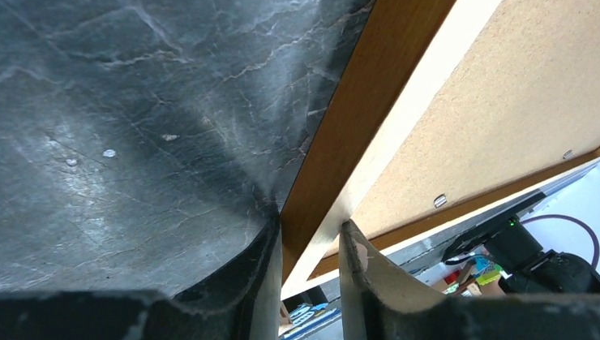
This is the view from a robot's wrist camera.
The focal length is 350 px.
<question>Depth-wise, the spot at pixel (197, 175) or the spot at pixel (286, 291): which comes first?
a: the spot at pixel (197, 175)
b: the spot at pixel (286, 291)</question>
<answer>a</answer>
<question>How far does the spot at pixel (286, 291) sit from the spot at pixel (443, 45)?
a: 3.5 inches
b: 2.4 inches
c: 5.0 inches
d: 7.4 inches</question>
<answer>c</answer>
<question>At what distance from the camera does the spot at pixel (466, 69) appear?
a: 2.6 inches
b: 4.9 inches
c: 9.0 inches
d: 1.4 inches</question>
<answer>b</answer>
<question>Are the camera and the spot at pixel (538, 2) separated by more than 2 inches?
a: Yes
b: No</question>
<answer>a</answer>
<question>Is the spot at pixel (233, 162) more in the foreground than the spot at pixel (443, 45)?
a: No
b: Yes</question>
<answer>a</answer>
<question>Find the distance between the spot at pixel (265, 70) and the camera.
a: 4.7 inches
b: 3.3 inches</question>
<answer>b</answer>
